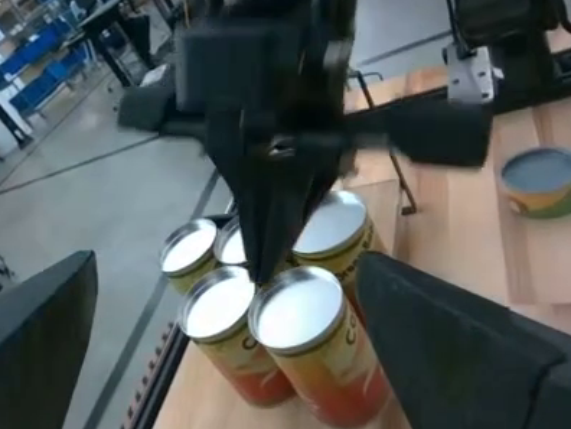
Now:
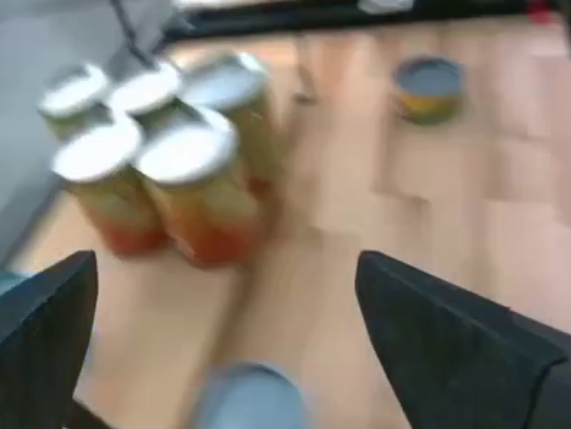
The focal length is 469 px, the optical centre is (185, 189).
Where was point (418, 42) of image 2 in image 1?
[517, 132]
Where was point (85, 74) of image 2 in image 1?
[197, 228]
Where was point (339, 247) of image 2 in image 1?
hidden
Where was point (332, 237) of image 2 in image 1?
hidden
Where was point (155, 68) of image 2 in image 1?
hidden
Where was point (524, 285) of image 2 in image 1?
out of view
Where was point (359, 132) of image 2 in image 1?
[477, 236]
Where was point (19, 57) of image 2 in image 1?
[123, 190]
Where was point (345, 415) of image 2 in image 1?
out of view
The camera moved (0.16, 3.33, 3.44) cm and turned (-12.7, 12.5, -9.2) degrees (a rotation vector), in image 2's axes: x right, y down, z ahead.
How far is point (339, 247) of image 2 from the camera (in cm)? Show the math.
Same point in image 1: hidden, so can't triangulate
Depth ≈ 38.0 cm
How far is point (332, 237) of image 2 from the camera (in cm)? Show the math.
Same point in image 1: hidden, so can't triangulate
Depth ≈ 38.8 cm
